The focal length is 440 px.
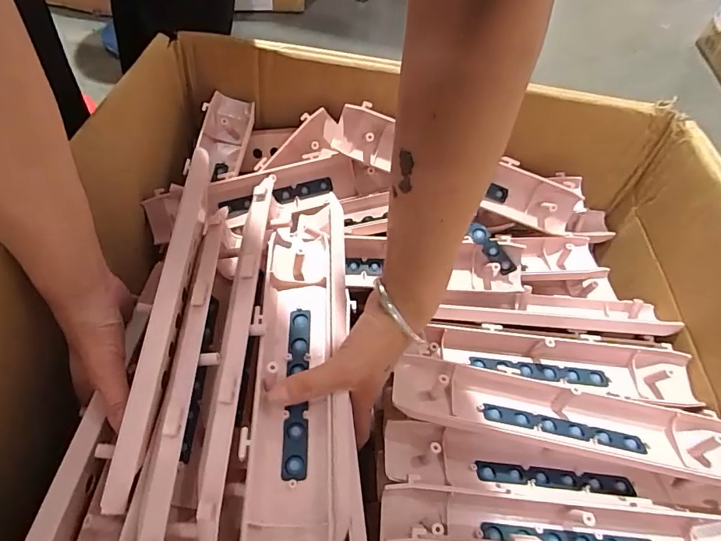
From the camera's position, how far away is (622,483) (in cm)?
37.5

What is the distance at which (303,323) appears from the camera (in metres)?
0.346

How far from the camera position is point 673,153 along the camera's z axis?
498mm

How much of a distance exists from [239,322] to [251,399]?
0.183 feet

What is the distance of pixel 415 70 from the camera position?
0.262 metres

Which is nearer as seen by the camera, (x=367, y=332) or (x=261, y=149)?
(x=367, y=332)

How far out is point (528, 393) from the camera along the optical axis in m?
0.381

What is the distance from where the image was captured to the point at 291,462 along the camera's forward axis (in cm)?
28.2

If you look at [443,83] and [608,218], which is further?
[608,218]

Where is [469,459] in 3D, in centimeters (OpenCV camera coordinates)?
(8.7, 15.4, 36.4)

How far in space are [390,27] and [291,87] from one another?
1250 millimetres

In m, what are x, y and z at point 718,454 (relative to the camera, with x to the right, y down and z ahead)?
(0.290, 0.151, 0.386)

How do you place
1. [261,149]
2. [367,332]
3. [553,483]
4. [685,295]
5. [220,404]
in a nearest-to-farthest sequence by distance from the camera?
[220,404]
[367,332]
[553,483]
[685,295]
[261,149]

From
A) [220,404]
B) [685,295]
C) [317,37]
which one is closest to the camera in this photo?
[220,404]

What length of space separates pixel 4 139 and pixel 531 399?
419 millimetres

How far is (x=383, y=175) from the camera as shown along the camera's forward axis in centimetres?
50.7

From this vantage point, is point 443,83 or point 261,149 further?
point 261,149

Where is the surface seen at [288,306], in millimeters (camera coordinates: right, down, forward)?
(-61, 30, 357)

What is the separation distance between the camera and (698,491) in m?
0.381

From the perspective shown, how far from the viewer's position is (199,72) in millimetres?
477

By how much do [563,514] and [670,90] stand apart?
1349mm

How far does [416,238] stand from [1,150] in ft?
0.828

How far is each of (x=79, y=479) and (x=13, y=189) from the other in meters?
0.187
